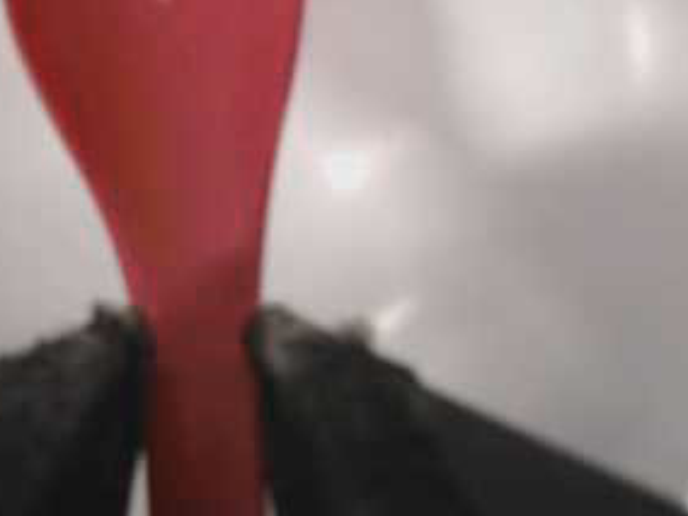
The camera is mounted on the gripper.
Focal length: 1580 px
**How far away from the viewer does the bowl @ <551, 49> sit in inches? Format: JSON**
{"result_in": 8}

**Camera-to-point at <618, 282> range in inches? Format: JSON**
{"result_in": 8}

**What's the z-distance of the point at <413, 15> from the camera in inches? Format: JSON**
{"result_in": 8}

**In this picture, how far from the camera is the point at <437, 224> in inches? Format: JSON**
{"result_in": 9}

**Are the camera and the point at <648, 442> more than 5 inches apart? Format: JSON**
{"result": true}

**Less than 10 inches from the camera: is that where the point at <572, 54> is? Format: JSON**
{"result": true}

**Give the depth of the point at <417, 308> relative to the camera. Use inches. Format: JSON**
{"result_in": 9}

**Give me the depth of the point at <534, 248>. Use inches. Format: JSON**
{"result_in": 8}

